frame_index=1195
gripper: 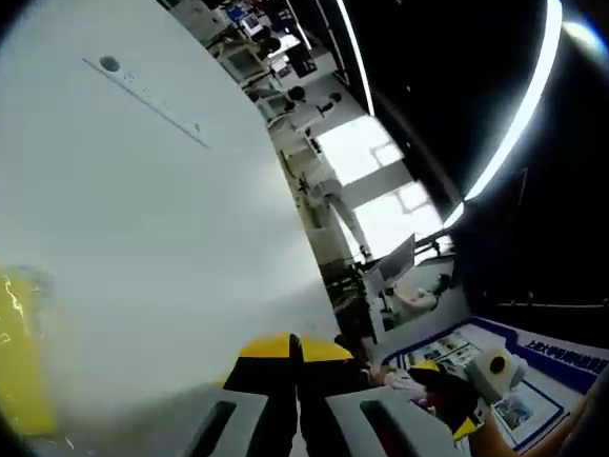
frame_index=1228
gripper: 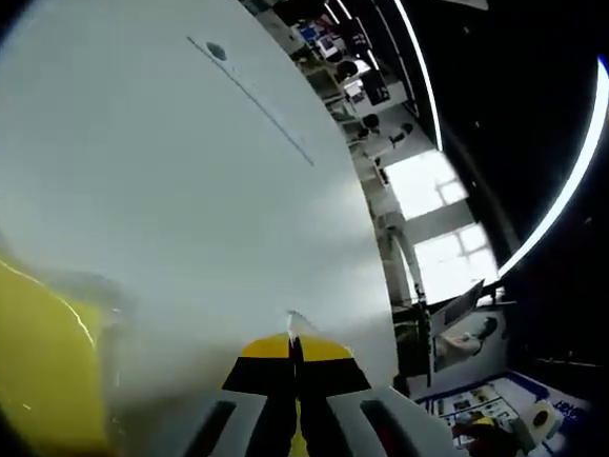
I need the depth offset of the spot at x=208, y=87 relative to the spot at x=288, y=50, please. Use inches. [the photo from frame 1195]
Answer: -82 inches.
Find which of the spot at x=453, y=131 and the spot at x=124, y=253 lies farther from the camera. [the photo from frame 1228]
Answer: The spot at x=453, y=131.
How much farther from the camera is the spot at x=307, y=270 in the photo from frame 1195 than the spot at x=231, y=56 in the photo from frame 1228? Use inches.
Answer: 14 inches.
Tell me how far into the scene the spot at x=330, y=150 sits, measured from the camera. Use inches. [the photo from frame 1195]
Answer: 207 inches.
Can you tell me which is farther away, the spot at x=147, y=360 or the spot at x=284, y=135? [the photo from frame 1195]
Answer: The spot at x=284, y=135.
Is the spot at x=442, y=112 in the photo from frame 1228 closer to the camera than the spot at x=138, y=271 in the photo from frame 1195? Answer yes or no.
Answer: No.
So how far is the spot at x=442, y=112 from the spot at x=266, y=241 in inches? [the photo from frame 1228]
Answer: 215 inches.
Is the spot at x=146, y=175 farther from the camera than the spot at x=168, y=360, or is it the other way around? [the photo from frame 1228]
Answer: The spot at x=146, y=175.
